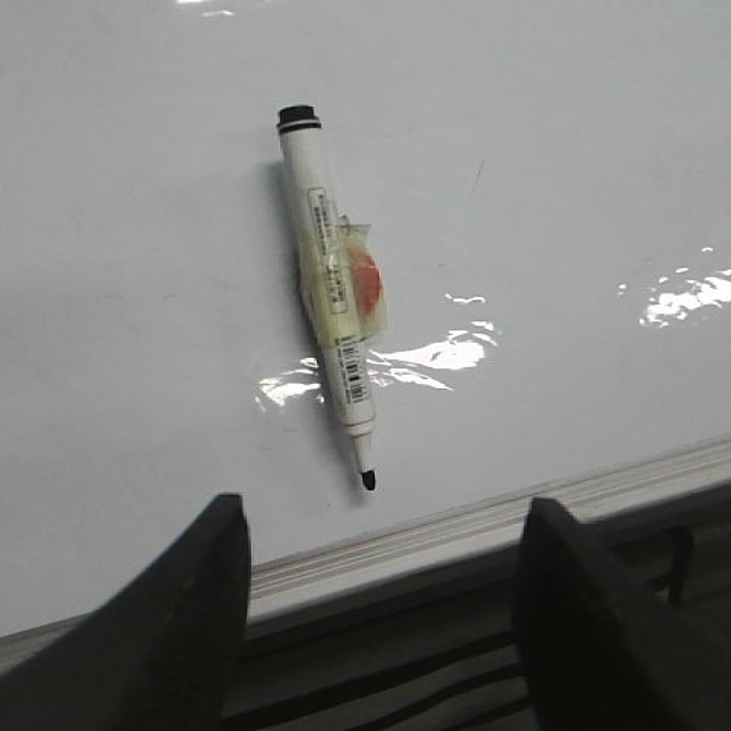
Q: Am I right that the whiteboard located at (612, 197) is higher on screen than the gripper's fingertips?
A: yes
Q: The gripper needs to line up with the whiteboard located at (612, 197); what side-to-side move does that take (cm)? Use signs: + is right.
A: 9.8
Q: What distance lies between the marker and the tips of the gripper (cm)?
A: 15.7
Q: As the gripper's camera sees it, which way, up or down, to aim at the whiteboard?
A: up
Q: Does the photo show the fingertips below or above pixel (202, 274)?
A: below
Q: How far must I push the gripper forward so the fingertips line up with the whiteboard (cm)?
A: 21.5
